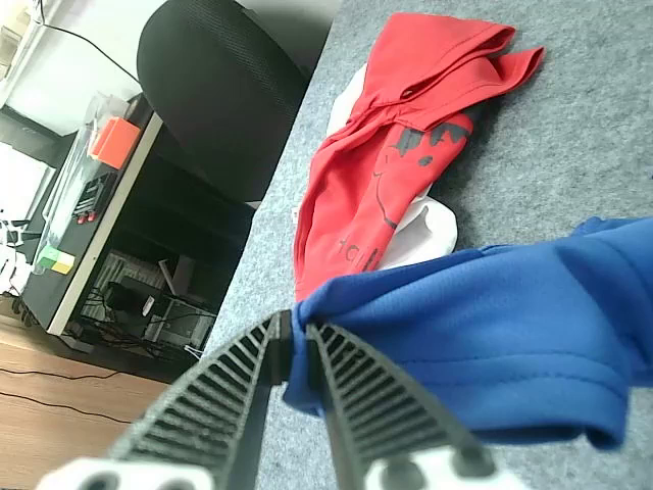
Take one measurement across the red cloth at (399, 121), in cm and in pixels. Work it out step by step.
Actual size ≈ 22.7 cm
Endpoints: (294, 252), (481, 21)
Size in pixels = √((481 − 294)² + (252 − 21)²) = 297 px
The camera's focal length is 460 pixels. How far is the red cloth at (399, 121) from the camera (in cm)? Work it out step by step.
Depth = focal length × actual size / size in pixels = 460 × 22.7 / 297 = 35.2 cm
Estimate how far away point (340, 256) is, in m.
0.328
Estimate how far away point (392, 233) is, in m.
0.295
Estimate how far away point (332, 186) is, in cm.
36.8
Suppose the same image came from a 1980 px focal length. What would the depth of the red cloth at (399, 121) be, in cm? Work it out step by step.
Depth = focal length × actual size / size in pixels = 1980 × 22.7 / 297 = 151.3 cm
